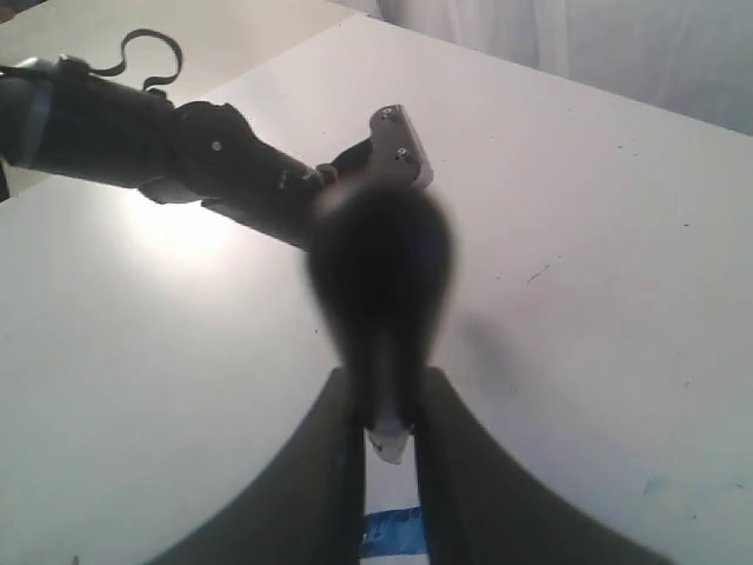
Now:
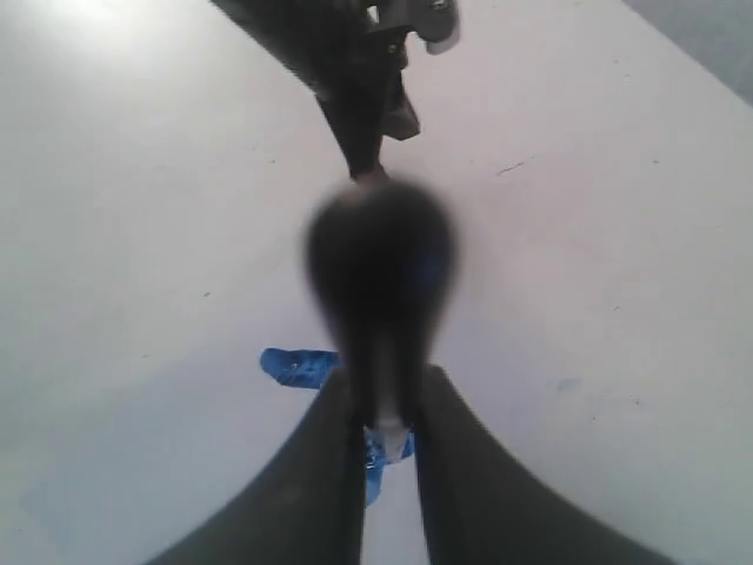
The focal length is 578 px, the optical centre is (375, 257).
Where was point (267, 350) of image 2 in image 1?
hidden
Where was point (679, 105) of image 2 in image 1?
[695, 167]
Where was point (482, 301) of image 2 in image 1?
[540, 413]
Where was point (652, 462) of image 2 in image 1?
out of view
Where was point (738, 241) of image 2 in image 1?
out of view
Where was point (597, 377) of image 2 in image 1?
[686, 467]
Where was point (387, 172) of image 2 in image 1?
hidden
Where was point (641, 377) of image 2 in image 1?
[737, 455]
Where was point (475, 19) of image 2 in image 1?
[475, 153]
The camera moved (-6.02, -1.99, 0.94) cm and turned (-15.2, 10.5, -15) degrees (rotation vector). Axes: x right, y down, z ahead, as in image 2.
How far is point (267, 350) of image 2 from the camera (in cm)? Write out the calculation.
Same point in image 1: hidden, so can't triangulate
Estimated depth ≈ 41.0 cm
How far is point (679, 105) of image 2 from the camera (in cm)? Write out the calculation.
Same point in image 1: (695, 167)
Lens distortion: small
Without the rotation = (695, 167) rotated by (15.2, -10.5, 15) degrees = (614, 89)
Parallax in x = 614 - 679 = -65 px
Pixels from centre = 614 - 375 = 239 px
Depth = (focal length × move right - pixels from centre × move ahead) / parallax = (578 × (-6.02) - 239 × 0.94) / (-65) = (-3479.56 - 224.66) / (-65) = -3704.22 / (-65) = 57.0 cm
